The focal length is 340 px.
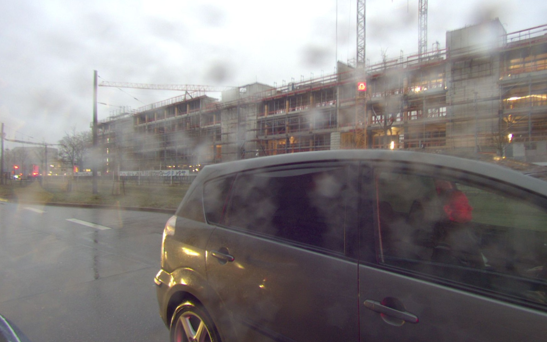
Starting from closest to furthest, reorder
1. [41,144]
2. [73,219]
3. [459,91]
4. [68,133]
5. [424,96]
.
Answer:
[73,219], [68,133], [41,144], [459,91], [424,96]

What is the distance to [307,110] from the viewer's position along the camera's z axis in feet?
208

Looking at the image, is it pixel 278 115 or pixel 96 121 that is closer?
pixel 96 121

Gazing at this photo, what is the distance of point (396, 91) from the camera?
9894 mm

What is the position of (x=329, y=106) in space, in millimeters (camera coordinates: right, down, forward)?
(9083, -10122, 53907)

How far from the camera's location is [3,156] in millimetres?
51098

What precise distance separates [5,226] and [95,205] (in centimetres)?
486

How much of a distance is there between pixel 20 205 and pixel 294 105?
53.7 meters

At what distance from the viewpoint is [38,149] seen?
123ft

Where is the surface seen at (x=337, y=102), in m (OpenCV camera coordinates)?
(10.26, -10.47, 53.02)

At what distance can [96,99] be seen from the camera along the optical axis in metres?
27.7

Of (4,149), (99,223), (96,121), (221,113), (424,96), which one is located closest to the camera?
(99,223)

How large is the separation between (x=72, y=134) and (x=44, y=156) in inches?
408

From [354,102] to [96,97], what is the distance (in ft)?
117

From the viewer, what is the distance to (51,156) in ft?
126

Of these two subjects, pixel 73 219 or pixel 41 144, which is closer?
pixel 73 219

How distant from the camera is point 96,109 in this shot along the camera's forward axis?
27641 millimetres

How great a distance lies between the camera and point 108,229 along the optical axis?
29.7 feet

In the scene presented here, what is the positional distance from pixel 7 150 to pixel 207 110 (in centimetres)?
3715

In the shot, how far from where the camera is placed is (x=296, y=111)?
59.0 metres

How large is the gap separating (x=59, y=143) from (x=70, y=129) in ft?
5.29

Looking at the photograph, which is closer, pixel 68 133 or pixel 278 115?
pixel 68 133

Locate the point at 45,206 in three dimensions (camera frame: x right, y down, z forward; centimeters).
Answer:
(-1055, 158, 1588)
